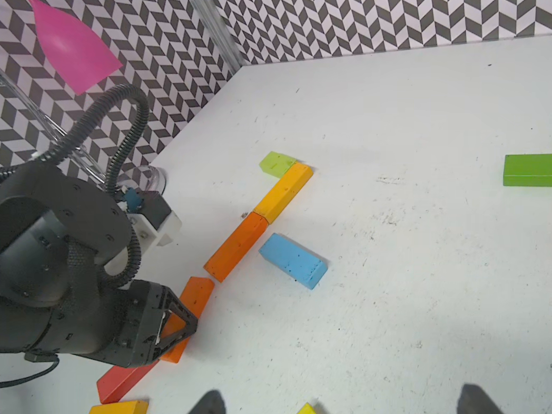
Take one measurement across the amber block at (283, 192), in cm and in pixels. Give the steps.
Physical size ≈ 9.0 cm
Opposite edges: (262, 217), (306, 165)
Apparent size = sqrt((306 - 262)^2 + (217 - 165)^2) = 68 px
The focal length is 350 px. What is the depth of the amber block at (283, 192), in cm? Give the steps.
Depth = focal length * physical size / apparent size = 350 * 9.0 / 68 = 46.3 cm
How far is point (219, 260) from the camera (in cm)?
42.0
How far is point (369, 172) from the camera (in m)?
0.440
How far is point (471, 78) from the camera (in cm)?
49.2
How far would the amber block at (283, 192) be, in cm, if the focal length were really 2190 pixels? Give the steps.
Depth = focal length * physical size / apparent size = 2190 * 9.0 / 68 = 289.9 cm
